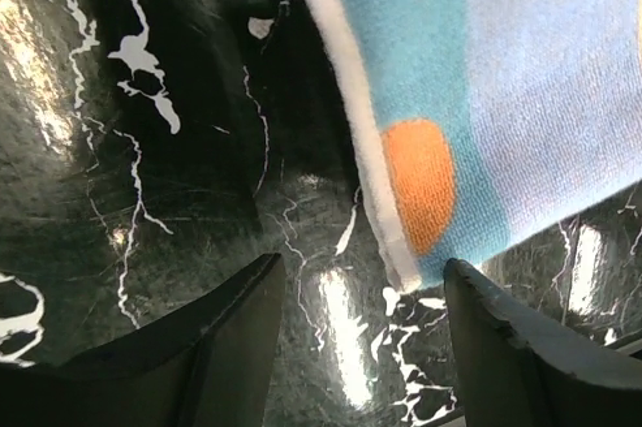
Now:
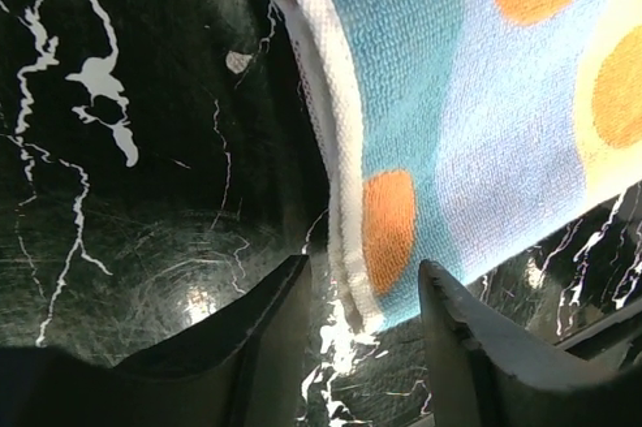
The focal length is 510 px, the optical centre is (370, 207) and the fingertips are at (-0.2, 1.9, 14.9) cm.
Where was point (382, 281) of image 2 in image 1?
[421, 242]
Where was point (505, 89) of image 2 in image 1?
[543, 27]
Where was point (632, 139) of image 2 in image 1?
out of view
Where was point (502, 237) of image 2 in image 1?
[553, 194]
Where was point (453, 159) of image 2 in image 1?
[491, 109]
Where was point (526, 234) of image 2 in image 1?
[584, 191]
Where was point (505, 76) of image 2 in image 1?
[539, 11]
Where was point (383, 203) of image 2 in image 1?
[410, 156]
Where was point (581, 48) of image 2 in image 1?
out of view
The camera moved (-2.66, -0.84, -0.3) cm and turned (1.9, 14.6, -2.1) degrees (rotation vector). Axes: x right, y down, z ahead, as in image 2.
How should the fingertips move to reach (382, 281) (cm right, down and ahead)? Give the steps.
Same point in image 1: (421, 242)
Lens distortion: small
Without the rotation = (421, 242) rotated by (-1.9, -14.6, 2.1) degrees = (289, 259)
Disparity in x = 289 - 382 = -93 px
Pixels from centre = 289 - 370 = -81 px
Depth = (focal length * move right - pixels from centre * move ahead) / disparity = (510 * (-2.66) - (-81) * (-0.3)) / (-93) = (-1356.6 - 24.3) / (-93) = -1380.9 / (-93) = 14.8 cm
Right of the camera = (x - centre x) * depth / focal length = (382 - 370) * 14.8 / 510 = 0.3 cm
Down from the camera = (y - centre y) * depth / focal length = (281 - 207) * 14.8 / 510 = 2.1 cm
Offset = (right, down, depth) - fingertips = (0.3, 2.1, 14.8) - (-0.2, 1.9, 14.9) = (0.5, 0.2, -0.1) cm
Between the fingers? yes
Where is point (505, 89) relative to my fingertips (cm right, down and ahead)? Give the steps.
Same point in image 1: (543, 27)
Lens distortion: small
Without the rotation = (543, 27) rotated by (-1.9, -14.6, 2.1) degrees = (412, 58)
Disparity in x = 412 - 505 = -93 px
Pixels from centre = 412 - 370 = 42 px
Depth = (focal length * move right - pixels from centre * move ahead) / disparity = (510 * (-2.66) - 42 * (-0.3)) / (-93) = (-1356.6 - (-12.6)) / (-93) = -1344 / (-93) = 14.5 cm
Right of the camera = (x - centre x) * depth / focal length = (505 - 370) * 14.5 / 510 = 3.8 cm
Down from the camera = (y - centre y) * depth / focal length = (89 - 207) * 14.5 / 510 = -3.4 cm
Offset = (right, down, depth) - fingertips = (3.8, -3.4, 14.5) - (-0.2, 1.9, 14.9) = (4.0, -5.3, -0.4) cm
Between the fingers? no
